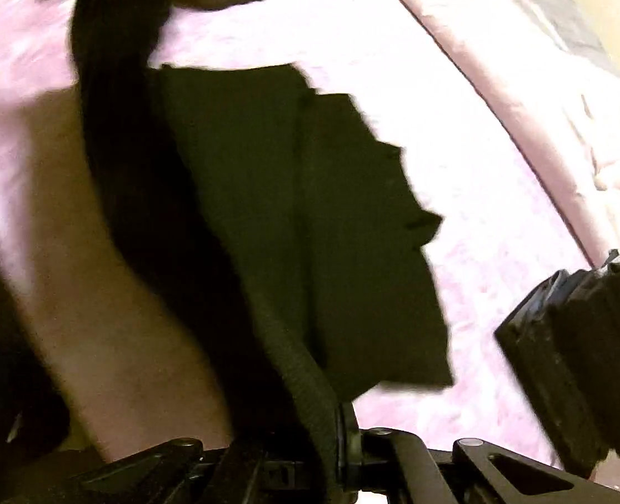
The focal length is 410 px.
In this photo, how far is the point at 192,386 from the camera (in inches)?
13.06

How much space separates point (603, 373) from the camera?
1.621 feet

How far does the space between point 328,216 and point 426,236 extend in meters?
0.17

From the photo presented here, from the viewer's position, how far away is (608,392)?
0.49 meters

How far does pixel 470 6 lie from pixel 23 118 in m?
1.15

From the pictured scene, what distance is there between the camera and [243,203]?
1.464 ft

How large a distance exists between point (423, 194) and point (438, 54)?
1.704ft

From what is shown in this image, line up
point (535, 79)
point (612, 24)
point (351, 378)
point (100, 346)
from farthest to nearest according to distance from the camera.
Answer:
point (612, 24), point (535, 79), point (351, 378), point (100, 346)

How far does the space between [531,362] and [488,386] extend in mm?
104

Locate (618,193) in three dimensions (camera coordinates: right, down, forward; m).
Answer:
(0.896, -0.212, 0.966)

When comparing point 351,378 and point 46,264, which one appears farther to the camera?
point 351,378

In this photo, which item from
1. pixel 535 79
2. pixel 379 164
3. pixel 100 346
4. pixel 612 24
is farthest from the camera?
pixel 612 24

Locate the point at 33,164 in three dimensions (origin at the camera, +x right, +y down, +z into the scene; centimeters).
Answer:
(-27.4, -9.8, 34.1)

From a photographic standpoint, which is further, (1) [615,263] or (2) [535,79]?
(2) [535,79]

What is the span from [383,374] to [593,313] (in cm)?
34.0

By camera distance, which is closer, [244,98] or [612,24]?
[244,98]

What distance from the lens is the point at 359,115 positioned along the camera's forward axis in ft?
2.04

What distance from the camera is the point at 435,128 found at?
74.6 centimetres

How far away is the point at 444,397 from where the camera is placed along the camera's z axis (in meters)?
0.48

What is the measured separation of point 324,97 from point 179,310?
1.332 ft

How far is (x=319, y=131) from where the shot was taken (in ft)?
1.84

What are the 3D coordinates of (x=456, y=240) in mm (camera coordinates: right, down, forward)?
(234, -23, 636)

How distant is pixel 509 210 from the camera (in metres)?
0.77
